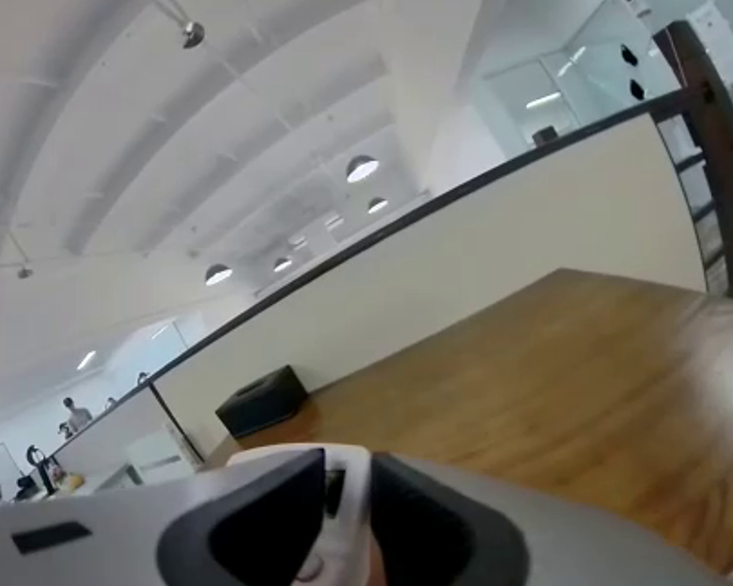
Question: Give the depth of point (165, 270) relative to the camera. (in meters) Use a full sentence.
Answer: From where the picture was taken, point (165, 270) is about 4.629 m away.

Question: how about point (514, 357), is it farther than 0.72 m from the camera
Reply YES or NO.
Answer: NO.

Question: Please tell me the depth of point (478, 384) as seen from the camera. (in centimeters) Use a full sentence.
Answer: From where the picture was taken, point (478, 384) is about 36.3 cm away.

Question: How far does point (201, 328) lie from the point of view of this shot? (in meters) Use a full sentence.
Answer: The depth of point (201, 328) is 5.269 m.

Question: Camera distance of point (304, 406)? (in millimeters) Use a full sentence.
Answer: Relative to the camera, point (304, 406) sits at a depth of 613 mm.

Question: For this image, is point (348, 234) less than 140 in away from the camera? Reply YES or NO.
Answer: NO.

